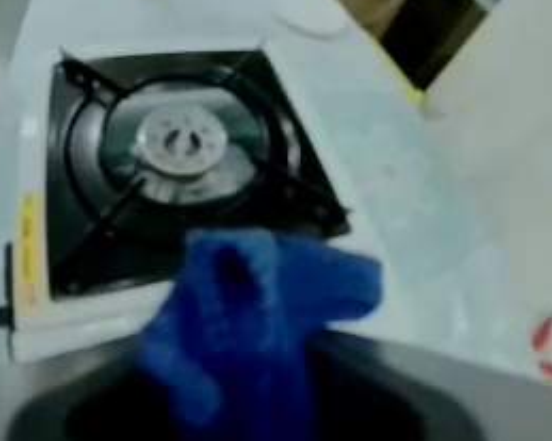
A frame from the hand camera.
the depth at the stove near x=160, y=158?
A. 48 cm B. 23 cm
B

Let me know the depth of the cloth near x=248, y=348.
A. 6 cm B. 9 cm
B

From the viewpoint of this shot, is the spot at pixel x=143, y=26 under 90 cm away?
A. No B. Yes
B

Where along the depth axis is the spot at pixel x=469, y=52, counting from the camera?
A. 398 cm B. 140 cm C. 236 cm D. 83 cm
D

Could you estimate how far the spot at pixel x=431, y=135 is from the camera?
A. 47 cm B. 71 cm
A

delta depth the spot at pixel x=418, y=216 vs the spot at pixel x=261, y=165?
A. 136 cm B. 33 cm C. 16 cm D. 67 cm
C

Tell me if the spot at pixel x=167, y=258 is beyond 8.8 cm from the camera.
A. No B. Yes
B

